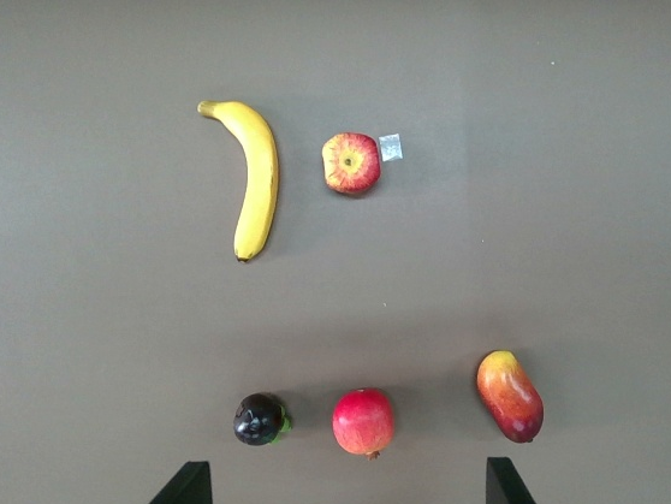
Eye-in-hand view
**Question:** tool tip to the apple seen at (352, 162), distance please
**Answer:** 15.8 in.

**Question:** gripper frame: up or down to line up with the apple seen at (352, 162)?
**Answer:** Up.

